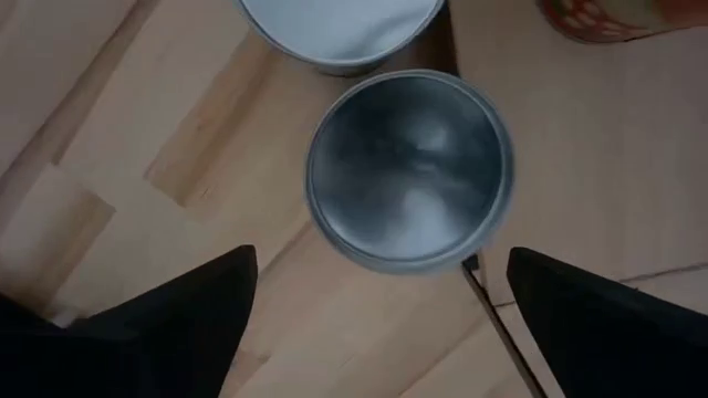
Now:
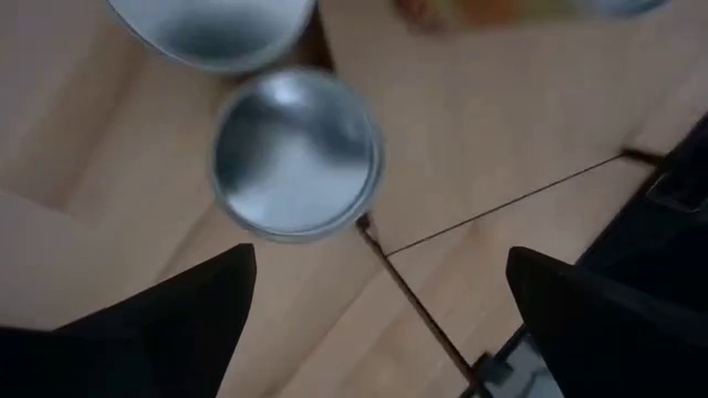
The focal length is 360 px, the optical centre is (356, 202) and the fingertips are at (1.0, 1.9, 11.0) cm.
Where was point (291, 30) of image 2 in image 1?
[420, 22]
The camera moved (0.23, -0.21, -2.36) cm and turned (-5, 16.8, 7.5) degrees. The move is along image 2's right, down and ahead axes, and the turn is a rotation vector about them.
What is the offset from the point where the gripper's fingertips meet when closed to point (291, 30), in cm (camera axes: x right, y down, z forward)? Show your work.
Same point in image 1: (420, 22)
Lens distortion: small
Corrected for the turn = (420, 22) rotated by (5, -16.8, -7.5) degrees = (287, -20)
Shift in y = -20 − 30 = -50 px
Pixels from centre = -20 − 202 = -222 px
Depth = (focal length × move down − pixels from centre × move ahead) ÷ shift = (360 × (-0.21) − (-222) × (-2.36)) ÷ (-50) = (-75.6 − 523.92) ÷ (-50) = -599.52 ÷ (-50) = 12.0 cm
Right of the camera = (x − centre x) × depth ÷ focal length = (291 − 356) × 12.0 ÷ 360 = -2.2 cm
Down from the camera = (y − centre y) × depth ÷ focal length = (30 − 202) × 12.0 ÷ 360 = -5.7 cm
From the fingertips = (right, down, depth) − fingertips = (-2.2, -5.7, 12.0) − (1.0, 1.9, 11.0) = (-3.2, -7.6, 1.0) cm
Between the fingers? no
